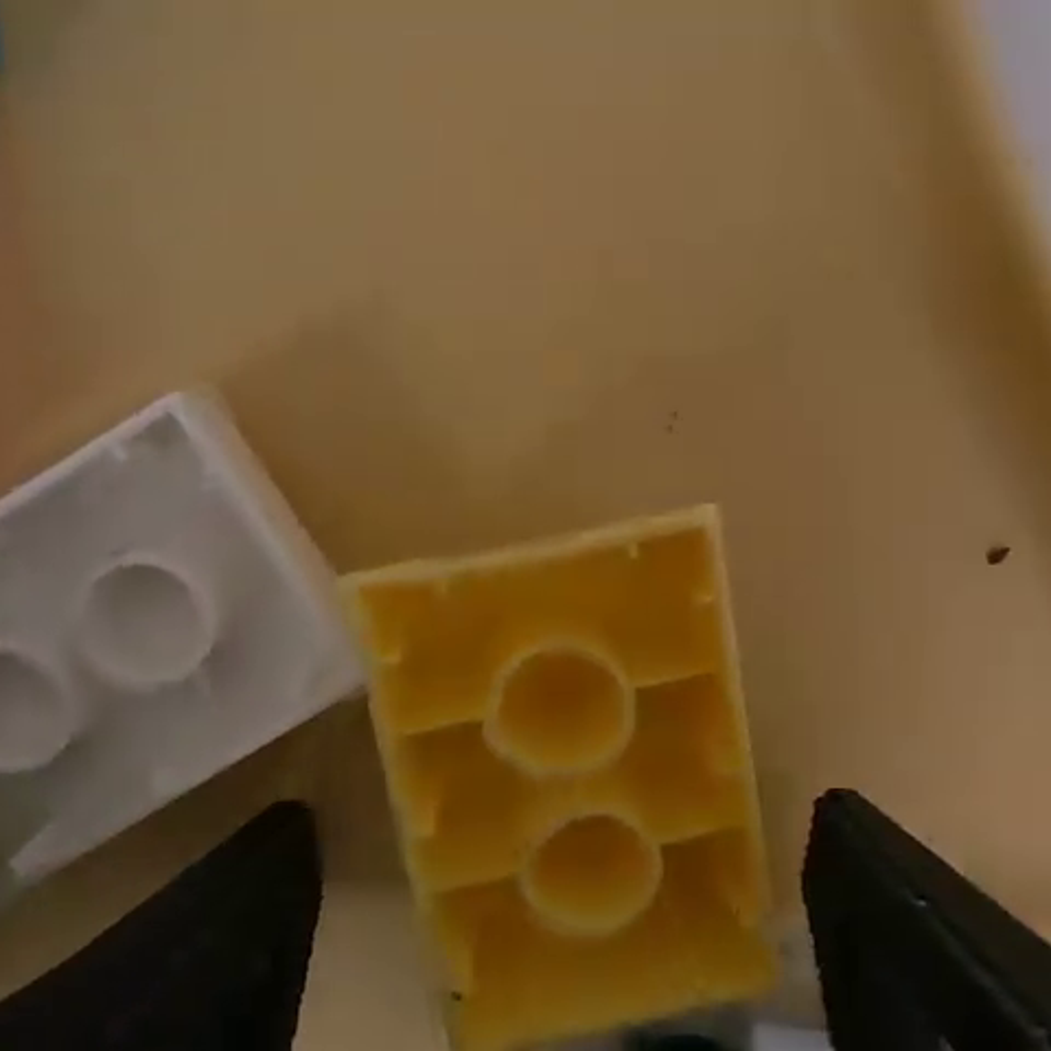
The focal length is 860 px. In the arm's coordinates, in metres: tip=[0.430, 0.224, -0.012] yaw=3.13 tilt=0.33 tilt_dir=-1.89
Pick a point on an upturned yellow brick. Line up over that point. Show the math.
Upturned yellow brick: pixel (570, 767)
Where the gripper would land: (566, 844)
Error right in the image ≈ 0.000 m
Error up in the image ≈ 0.015 m
Image right, in the arm's axes = (cos(yaw), sin(yaw)) = (cos(3.13), sin(3.13)) = (-1.000, 0.012)
Image up, in the arm's axes = (-sin(yaw), cos(yaw)) = (-0.012, -1.000)
Move = error right * image right + error up * image up = 0.000 * (-1.000, 0.012) + 0.015 * (-0.012, -1.000) = (0.000, -0.015) m
New position = tip + move = (0.430, 0.224) + (0.000, -0.015) = (0.430, 0.209) m
Length of the move = sqrt(0.000^2 + (-0.015)^2) = 0.015 m
Lined up already (within 0.02 m)? 0.015 < 0.02, so yes
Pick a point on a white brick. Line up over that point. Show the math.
White brick: pixel (108, 636)
Where the gripper would land: (566, 844)
Error right in the image ≈ -0.043 m
Error up in the image ≈ 0.027 m
Image right, in the arm's axes = (cos(yaw), sin(yaw)) = (cos(3.13), sin(3.13)) = (-1.000, 0.012)
Image up, in the arm's axes = (-sin(yaw), cos(yaw)) = (-0.012, -1.000)
Move = error right * image right + error up * image up = -0.043 * (-1.000, 0.012) + 0.027 * (-0.012, -1.000) = (0.043, -0.028) m
New position = tip + move = (0.430, 0.224) + (0.043, -0.028) = (0.473, 0.196) m
Length of the move = sqrt(0.043^2 + (-0.028)^2) = 0.051 m
Lined up already (within 0.02 m)? 0.051 >= 0.02, so no
